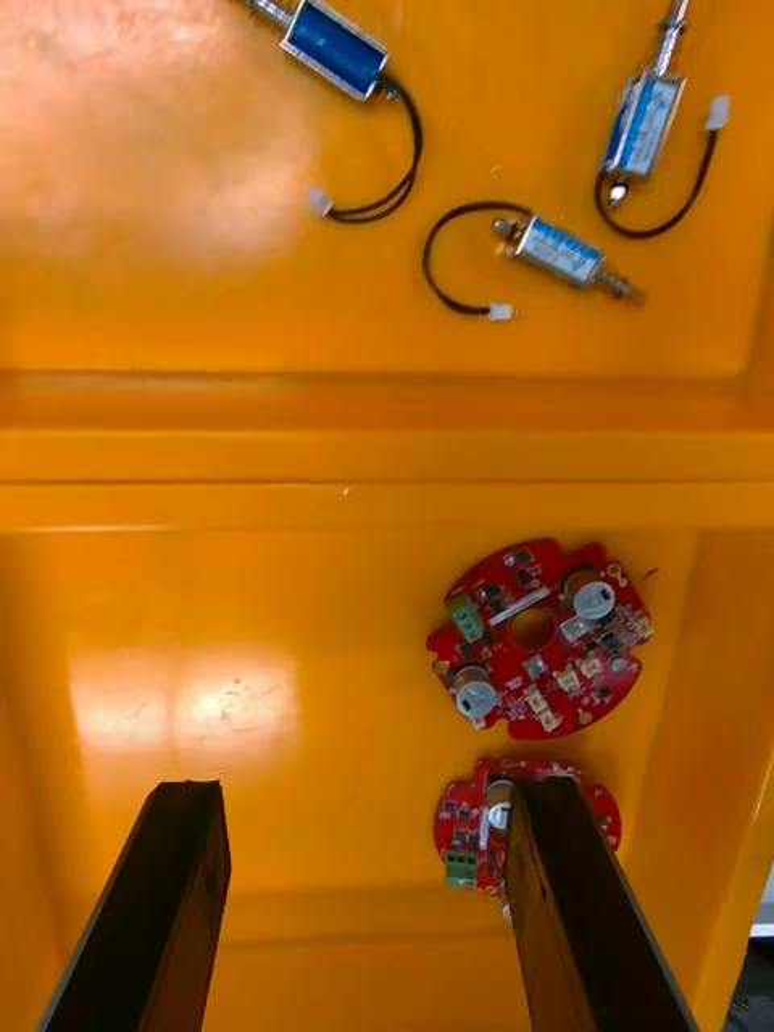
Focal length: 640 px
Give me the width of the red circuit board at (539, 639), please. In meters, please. 0.090
